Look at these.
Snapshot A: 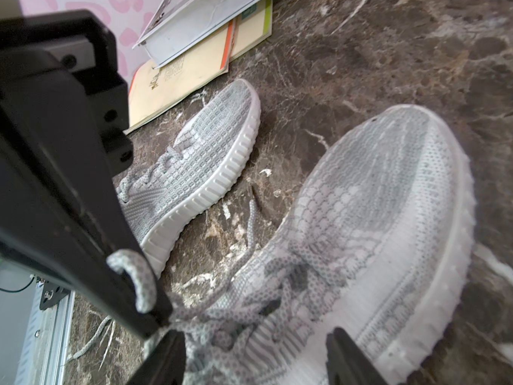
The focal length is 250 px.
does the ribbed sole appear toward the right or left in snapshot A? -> left
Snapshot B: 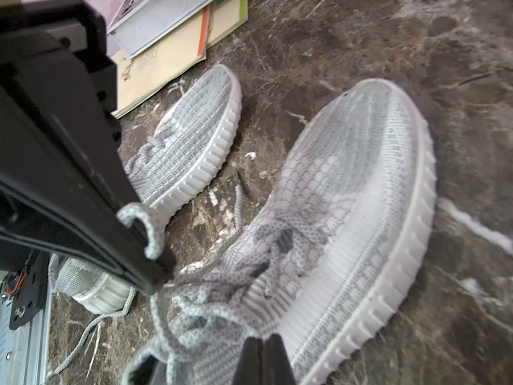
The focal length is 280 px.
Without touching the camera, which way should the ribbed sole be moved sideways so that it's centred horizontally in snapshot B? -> left
